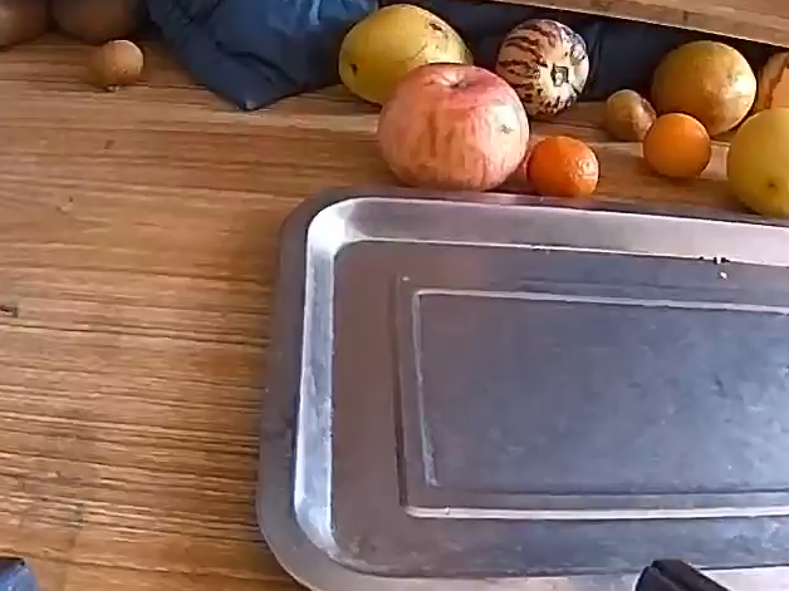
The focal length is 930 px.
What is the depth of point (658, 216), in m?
0.401
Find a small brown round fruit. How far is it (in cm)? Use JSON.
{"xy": [88, 6], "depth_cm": 50.8}
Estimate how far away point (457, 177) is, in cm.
40.4
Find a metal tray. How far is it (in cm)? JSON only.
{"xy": [520, 403], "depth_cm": 33.2}
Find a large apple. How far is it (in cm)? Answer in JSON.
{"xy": [451, 126], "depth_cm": 39.3}
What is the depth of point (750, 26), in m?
0.465
